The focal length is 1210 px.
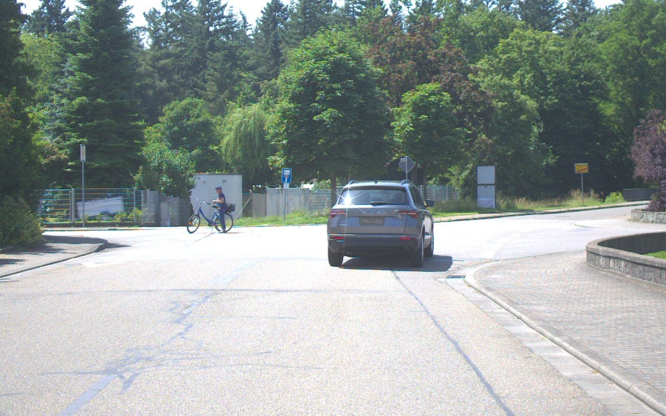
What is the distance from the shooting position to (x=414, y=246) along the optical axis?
21.6m

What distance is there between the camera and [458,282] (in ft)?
65.1

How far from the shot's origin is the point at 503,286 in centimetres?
1790

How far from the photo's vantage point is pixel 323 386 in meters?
9.28

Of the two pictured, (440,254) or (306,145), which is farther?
(306,145)

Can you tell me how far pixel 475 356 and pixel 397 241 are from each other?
10621 millimetres

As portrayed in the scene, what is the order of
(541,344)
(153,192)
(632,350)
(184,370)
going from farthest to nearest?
1. (153,192)
2. (541,344)
3. (632,350)
4. (184,370)

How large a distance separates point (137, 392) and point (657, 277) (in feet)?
32.9

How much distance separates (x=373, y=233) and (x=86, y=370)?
12044mm

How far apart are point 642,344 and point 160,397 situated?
194 inches

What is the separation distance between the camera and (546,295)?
54.2 feet

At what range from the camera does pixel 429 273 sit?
21.0 m

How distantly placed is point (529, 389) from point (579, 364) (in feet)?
5.23

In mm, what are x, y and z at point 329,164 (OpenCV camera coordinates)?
(-152, -2173, 61156)

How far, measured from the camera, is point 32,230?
2964 cm

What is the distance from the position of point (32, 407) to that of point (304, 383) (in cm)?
214

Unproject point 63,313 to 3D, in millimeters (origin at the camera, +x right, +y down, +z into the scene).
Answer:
(-3270, 1274, 14708)

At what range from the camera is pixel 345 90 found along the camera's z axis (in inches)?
2366

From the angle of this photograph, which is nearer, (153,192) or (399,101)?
(153,192)

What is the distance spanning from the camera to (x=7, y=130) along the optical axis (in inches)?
1187

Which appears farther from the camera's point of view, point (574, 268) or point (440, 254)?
point (440, 254)

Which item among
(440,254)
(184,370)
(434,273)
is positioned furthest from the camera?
(440,254)

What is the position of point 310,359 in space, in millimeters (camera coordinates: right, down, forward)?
(-192, 1319, 10600)
